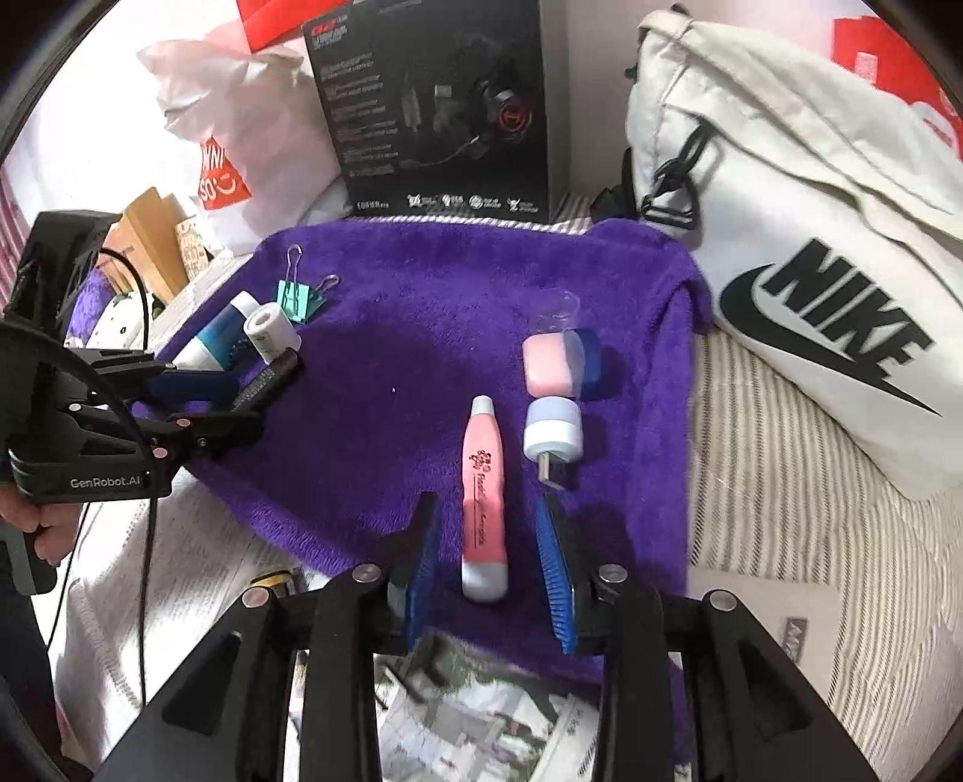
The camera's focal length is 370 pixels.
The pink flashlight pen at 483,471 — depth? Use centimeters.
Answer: About 14.3 cm from the camera.
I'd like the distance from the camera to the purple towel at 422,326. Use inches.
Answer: I'd say 8.4 in.
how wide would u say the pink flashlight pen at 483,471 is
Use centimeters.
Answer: I'd put it at 1.5 cm.
